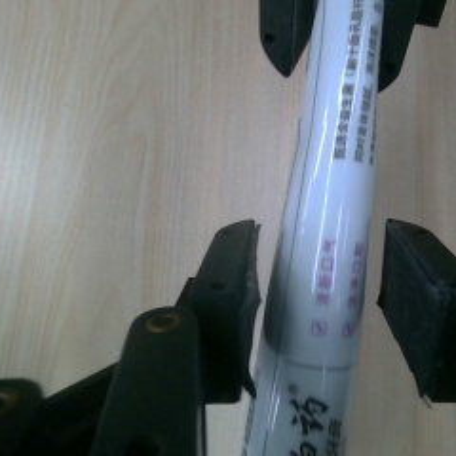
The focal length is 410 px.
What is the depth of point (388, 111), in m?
0.173
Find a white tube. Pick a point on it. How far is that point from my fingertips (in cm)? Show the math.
Where the fingertips would meet: pixel (316, 255), depth: about 11.4 cm
White tube: pixel (325, 236), depth: about 7.2 cm
Ahead = object depth - fingertip depth = 7.2 - 11.4 = -4.2 cm
Right of the fingertips: about -0.2 cm
Down from the fingertips: about -0.6 cm
Distance = sqrt(ahead^2 + right^2 + down^2) = sqrt((-4.2)^2 + (-0.2)^2 + (-0.6)^2) = 4.2 cm
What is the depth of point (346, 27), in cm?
7.7
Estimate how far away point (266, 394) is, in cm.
7.7
